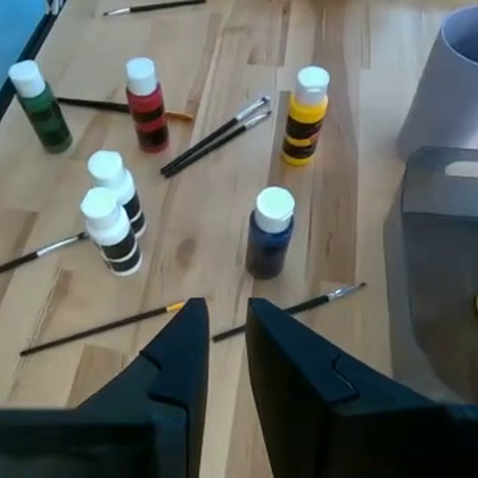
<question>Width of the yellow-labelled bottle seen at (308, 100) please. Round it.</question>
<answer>3 cm</answer>
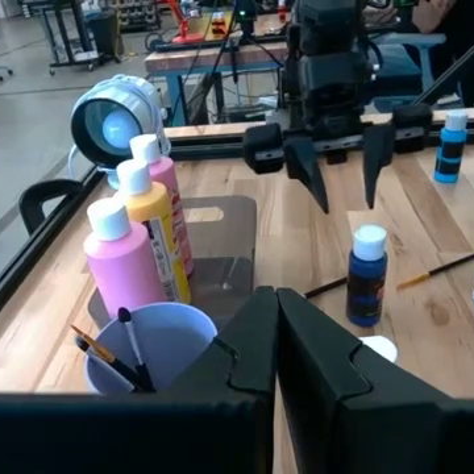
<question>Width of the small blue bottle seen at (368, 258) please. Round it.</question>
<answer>3 cm</answer>
